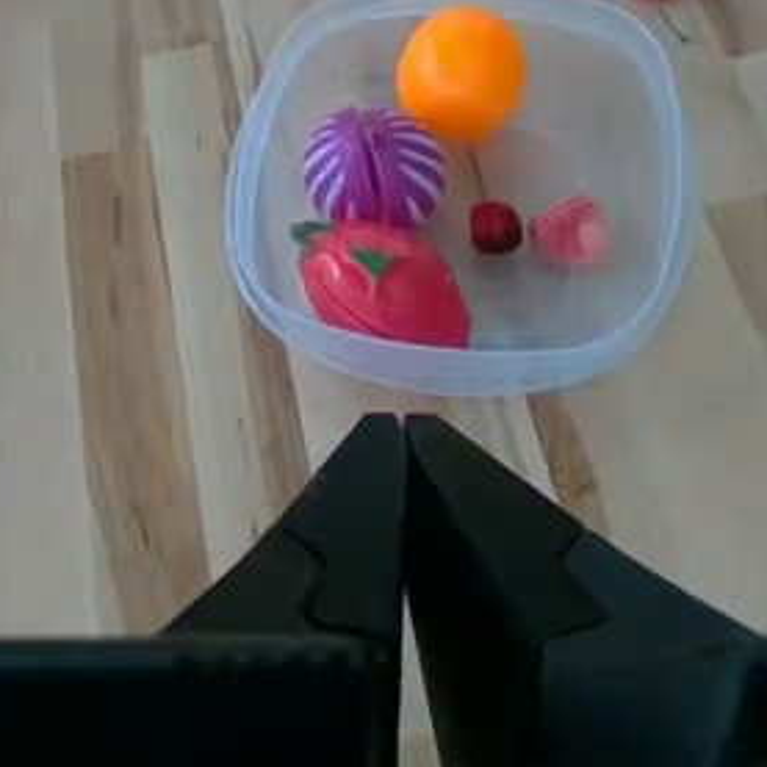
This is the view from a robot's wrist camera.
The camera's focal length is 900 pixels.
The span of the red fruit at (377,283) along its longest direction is 6 cm.
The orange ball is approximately 5 cm in width.
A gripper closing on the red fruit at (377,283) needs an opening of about 4 cm.
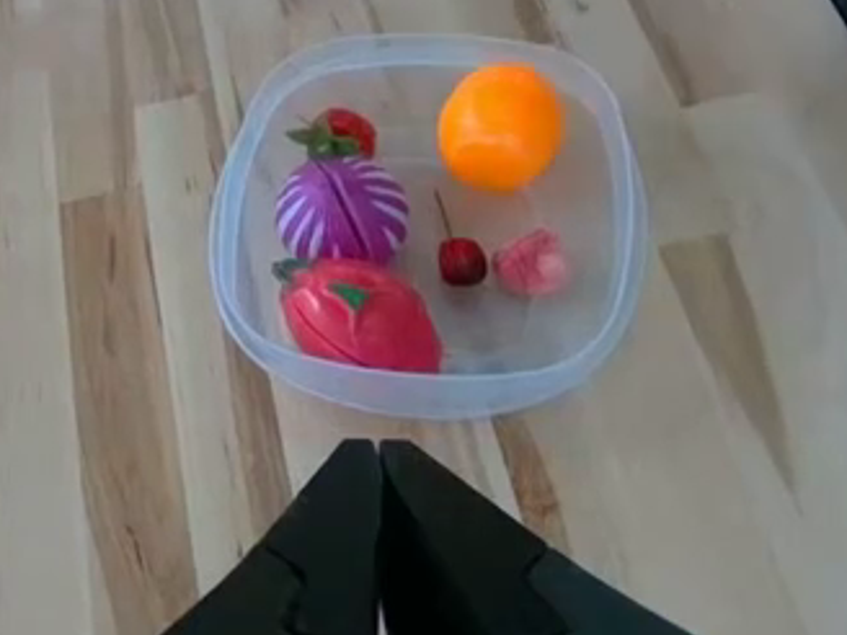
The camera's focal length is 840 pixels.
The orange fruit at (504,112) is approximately 5 cm in width.
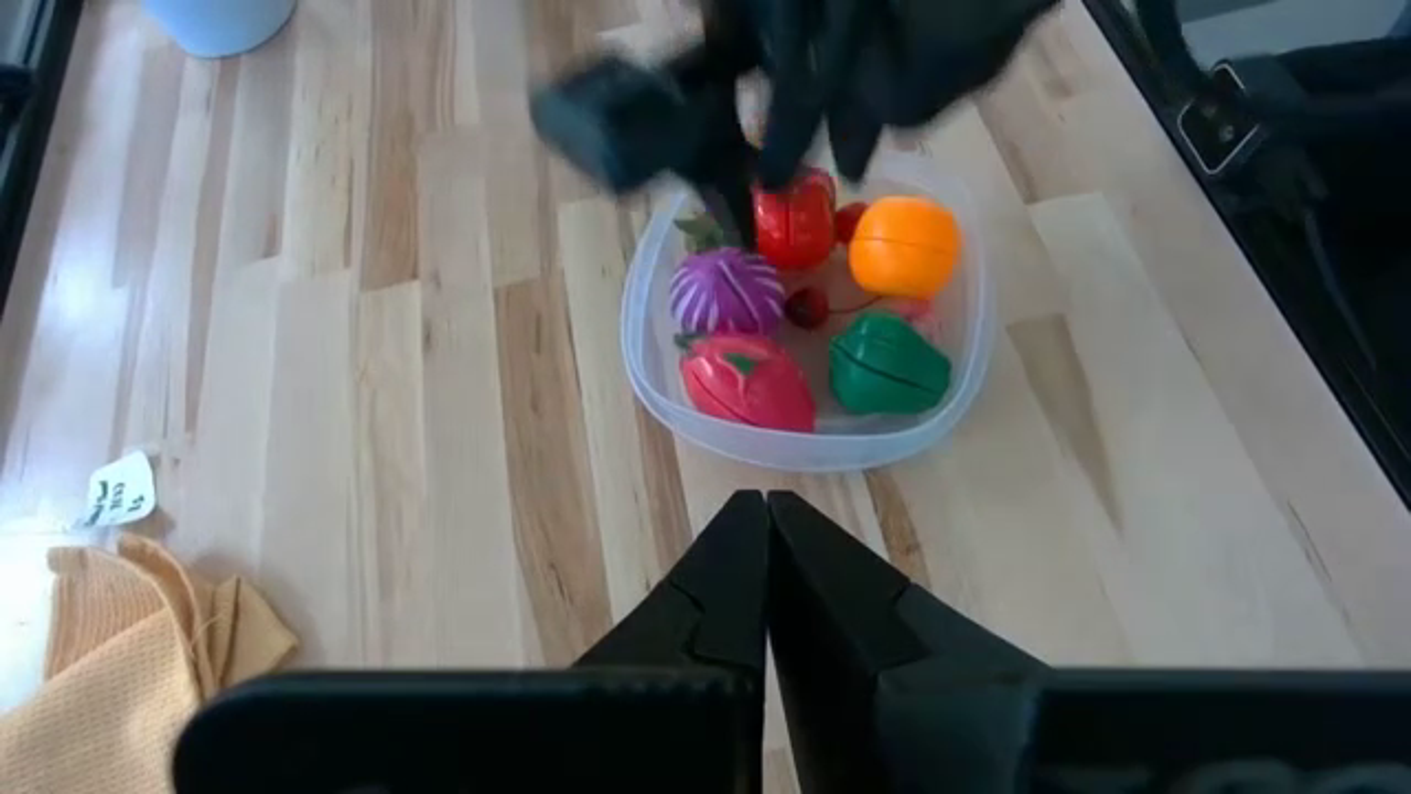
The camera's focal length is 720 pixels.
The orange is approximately 5 cm in width.
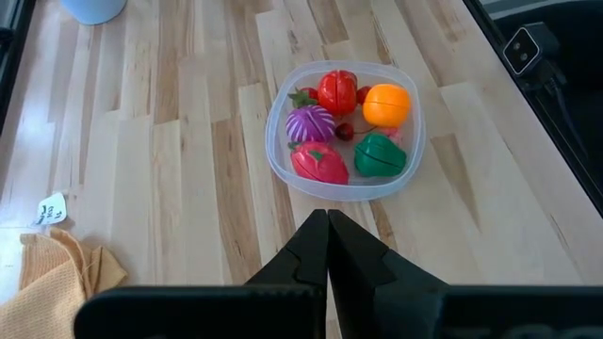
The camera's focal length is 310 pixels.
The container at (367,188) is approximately 20 cm in width.
